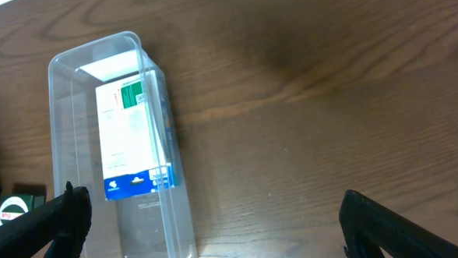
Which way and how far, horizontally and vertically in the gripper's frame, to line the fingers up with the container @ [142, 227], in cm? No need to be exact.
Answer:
The alignment correction needed for the container @ [142, 227] in the end effector's frame is 11 centimeters to the left and 22 centimeters down.
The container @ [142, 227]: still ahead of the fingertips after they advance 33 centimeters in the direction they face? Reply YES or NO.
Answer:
NO.
